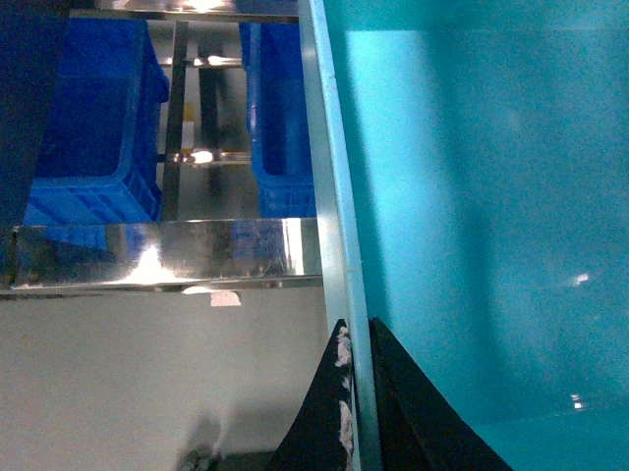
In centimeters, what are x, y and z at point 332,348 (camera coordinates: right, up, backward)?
(0.2, -2.1, -8.1)

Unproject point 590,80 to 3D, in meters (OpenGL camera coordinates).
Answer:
(0.157, 0.095, -0.232)

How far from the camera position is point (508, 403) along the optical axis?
18.4 centimetres

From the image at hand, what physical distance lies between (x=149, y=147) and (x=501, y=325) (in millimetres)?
557

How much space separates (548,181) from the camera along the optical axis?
0.706 feet

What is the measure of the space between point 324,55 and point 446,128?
14.0cm

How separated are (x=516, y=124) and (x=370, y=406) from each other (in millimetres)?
197

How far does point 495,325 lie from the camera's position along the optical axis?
192 mm

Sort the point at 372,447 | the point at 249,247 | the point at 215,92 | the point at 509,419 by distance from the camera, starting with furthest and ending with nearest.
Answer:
the point at 215,92 > the point at 249,247 > the point at 509,419 > the point at 372,447

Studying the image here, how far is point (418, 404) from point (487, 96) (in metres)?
0.202

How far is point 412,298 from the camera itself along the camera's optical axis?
0.188 meters

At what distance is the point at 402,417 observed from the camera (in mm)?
70

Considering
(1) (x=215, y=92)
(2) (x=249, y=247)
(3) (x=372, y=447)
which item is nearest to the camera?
(3) (x=372, y=447)

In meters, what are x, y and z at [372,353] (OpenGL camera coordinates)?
(0.011, -0.024, -0.086)

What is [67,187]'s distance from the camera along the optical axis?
47.7 centimetres

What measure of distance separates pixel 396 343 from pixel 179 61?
0.843 metres

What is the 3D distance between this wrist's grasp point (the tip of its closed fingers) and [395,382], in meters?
0.027

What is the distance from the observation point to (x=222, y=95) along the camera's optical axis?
0.912 m

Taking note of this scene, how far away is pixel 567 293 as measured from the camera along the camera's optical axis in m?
0.201

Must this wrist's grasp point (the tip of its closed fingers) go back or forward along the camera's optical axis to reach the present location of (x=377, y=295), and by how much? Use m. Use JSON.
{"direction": "forward", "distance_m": 0.085}

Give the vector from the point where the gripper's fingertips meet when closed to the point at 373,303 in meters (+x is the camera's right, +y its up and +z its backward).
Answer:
(0.015, -0.005, -0.083)

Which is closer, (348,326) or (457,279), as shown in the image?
(348,326)

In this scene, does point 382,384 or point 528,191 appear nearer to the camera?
point 382,384

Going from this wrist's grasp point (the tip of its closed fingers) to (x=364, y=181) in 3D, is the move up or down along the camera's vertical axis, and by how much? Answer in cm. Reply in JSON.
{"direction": "up", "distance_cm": 5.4}

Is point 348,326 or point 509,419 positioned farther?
point 509,419

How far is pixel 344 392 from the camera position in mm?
72

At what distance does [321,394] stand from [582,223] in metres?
0.202
